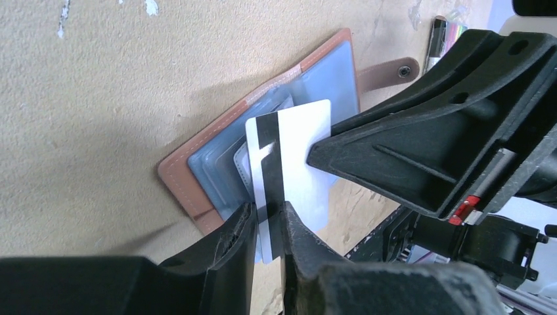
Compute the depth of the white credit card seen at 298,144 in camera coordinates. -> ~5.8 inches
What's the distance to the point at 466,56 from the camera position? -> ~6.0 inches
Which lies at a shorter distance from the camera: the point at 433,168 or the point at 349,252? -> the point at 433,168
